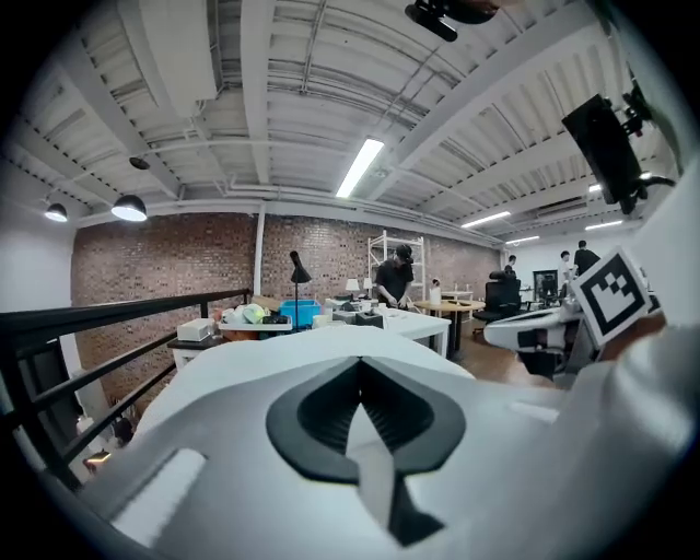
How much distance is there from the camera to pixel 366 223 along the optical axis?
353.8 centimetres

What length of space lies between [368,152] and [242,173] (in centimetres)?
229.4

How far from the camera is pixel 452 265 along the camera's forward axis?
14.657 feet

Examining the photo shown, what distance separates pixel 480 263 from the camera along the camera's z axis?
5079 millimetres

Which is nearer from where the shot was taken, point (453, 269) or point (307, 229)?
point (307, 229)

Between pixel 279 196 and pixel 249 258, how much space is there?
121.6 centimetres

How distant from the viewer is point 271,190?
2454 millimetres

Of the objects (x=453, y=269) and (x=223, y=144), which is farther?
(x=453, y=269)

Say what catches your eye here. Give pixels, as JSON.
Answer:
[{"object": "white pillowcase", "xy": [295, 359]}]

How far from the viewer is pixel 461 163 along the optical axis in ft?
7.197

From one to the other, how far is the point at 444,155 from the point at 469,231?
117.10 inches

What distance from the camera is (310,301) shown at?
1529 millimetres

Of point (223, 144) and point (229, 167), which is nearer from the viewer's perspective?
point (223, 144)

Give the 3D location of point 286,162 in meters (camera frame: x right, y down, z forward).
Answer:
(-1.106, -1.831, 2.243)

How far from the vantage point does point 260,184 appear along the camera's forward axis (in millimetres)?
2321

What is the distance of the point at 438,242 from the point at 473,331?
8.395 ft

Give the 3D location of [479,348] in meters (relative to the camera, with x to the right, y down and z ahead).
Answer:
(1.938, 1.126, 2.100)

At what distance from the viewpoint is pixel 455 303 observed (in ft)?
6.609
